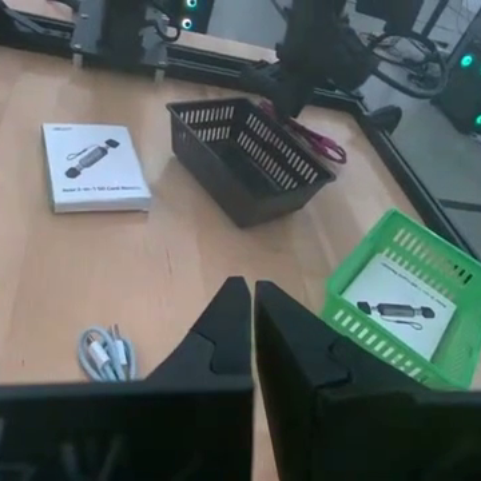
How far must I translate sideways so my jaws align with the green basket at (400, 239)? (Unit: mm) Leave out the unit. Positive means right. 166
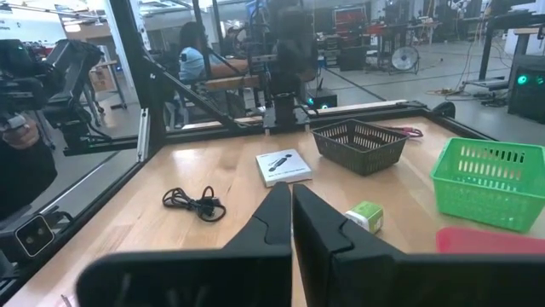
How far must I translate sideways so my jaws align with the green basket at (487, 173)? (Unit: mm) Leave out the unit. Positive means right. 314
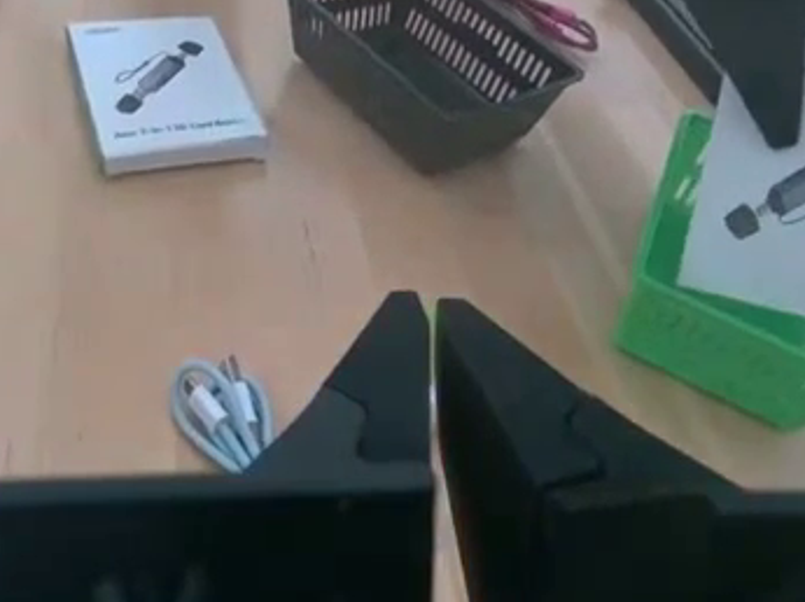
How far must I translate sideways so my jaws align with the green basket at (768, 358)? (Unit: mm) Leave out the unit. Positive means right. 159
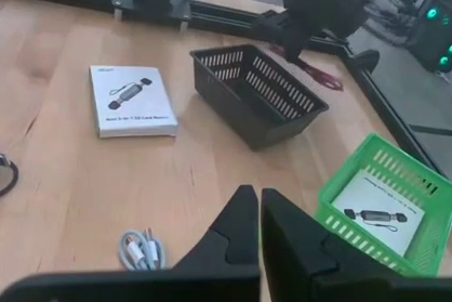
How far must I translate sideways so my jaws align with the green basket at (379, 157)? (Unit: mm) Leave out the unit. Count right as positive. 166
